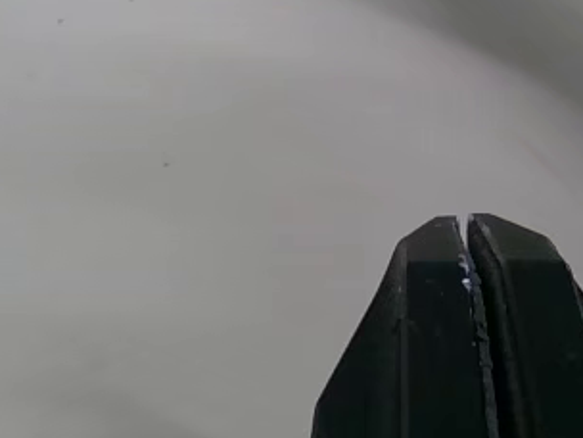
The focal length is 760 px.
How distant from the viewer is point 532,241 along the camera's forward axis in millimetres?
78

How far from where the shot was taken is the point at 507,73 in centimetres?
22.6

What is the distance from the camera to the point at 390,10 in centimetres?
24.5

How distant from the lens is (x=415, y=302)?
71mm

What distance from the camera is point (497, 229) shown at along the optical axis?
81mm

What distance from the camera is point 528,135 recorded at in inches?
8.17

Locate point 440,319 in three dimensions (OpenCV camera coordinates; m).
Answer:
(0.014, 0.009, 0.069)

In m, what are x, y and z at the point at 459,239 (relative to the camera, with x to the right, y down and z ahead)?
(0.018, 0.002, 0.082)

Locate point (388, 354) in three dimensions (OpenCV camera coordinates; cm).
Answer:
(0.9, 1.2, 6.7)

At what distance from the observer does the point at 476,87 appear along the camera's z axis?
0.220 meters

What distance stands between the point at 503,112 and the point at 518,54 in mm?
31

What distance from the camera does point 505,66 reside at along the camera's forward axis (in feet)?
0.750

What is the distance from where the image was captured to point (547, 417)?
59mm
